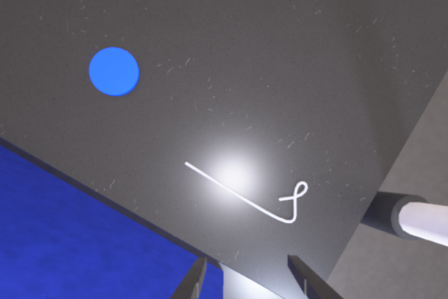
how far left-right is the coaster at column 114, row 71 relative to the hand Left by 0.225m
For alignment with point column 215, row 195, would you move the gripper left or right? Left
Point column 132, row 76 — how much sideways and how much up or down to line up? Left by 0.192m / up by 0.229m
If I want the fingers aimed exactly at point column 72, row 138, how do I shift them without going forward? Left by 0.302m / up by 0.115m
Distance the end effector must still advance to draw even with the coaster at column 114, row 71? 0.264m
In the eye-in-hand camera, how far vertically is the coaster at column 114, row 71 from the gripper's approach line? Up by 0.236m
